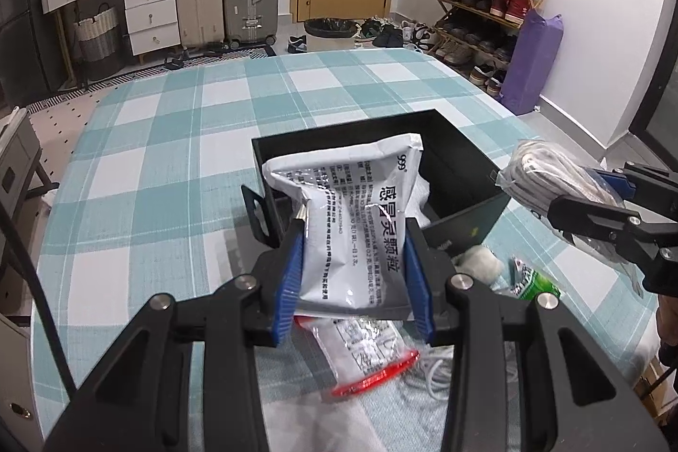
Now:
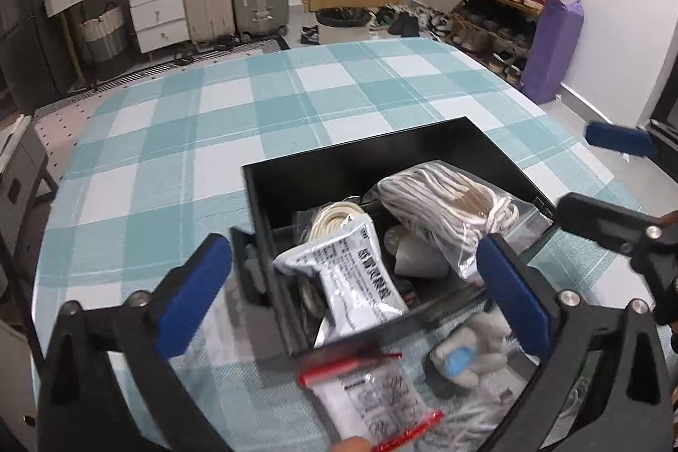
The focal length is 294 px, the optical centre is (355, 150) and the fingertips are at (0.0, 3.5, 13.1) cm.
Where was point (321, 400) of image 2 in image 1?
[314, 333]
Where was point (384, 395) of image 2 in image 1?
[368, 330]
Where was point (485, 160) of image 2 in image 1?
[450, 143]
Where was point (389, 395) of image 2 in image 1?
[372, 330]
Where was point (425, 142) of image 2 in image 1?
[395, 126]
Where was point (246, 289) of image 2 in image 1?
[255, 229]
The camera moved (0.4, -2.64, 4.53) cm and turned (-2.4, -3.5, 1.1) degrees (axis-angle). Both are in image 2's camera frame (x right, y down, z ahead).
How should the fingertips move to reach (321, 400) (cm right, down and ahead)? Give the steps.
Match in image 1: (314, 333)
Lens distortion: too large to triangulate
Estimated depth ≈ 11.2 cm
Right of the camera ≈ -1.8 cm
Down from the camera ≈ 13.1 cm
From the fingertips = (right, down, depth) − fingertips = (-1.8, 13.1, 11.2) − (0.0, 3.5, 13.1) = (-1.8, 9.6, -1.9) cm
Between the fingers? no
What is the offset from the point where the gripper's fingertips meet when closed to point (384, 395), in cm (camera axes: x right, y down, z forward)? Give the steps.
Match in image 1: (368, 330)
Lens distortion: too large to triangulate
Estimated depth ≈ 11.5 cm
Right of the camera ≈ 1.6 cm
Down from the camera ≈ 13.0 cm
From the fingertips = (right, down, depth) − fingertips = (1.6, 13.0, 11.5) − (0.0, 3.5, 13.1) = (1.6, 9.5, -1.6) cm
Between the fingers? no
